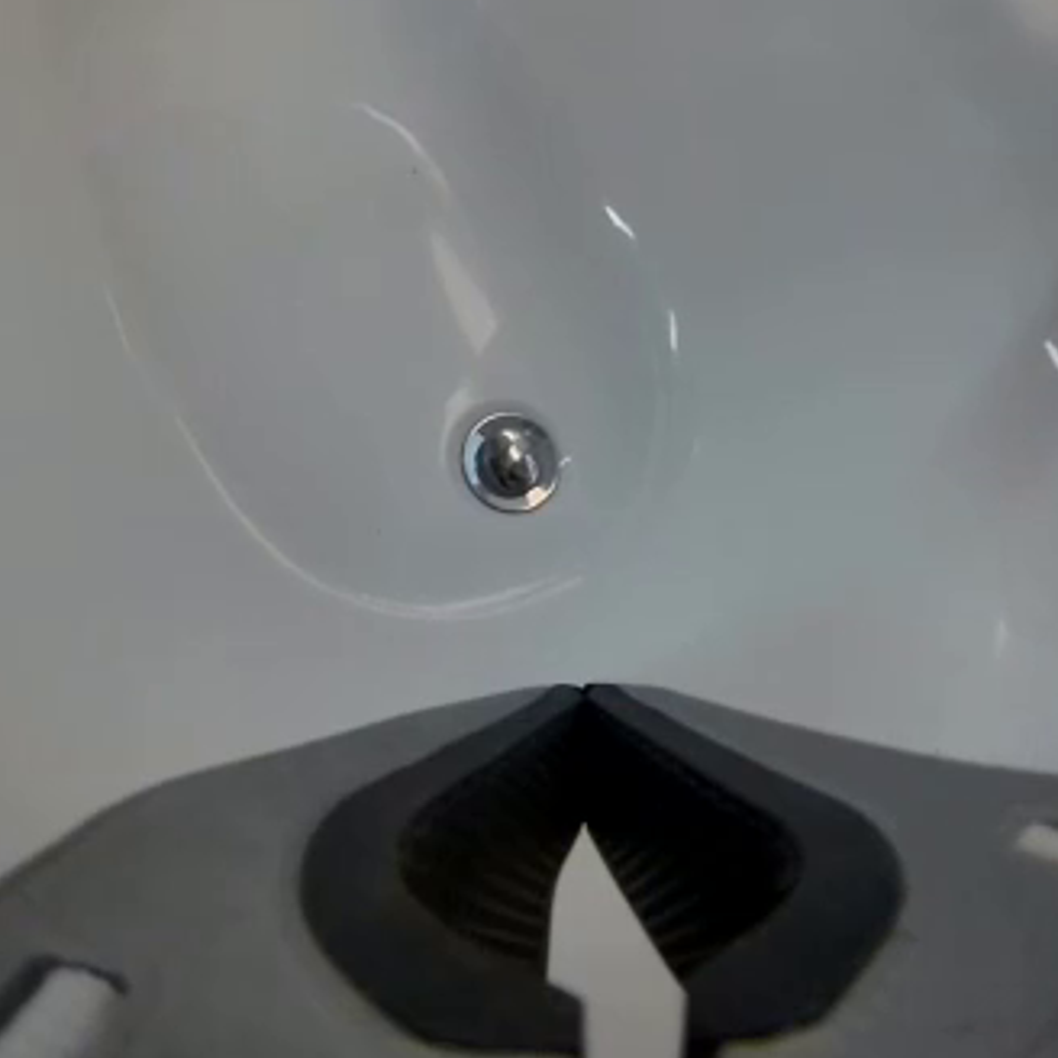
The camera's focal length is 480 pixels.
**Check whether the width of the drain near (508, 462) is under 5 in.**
yes

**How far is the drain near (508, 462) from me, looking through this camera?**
32.3 cm

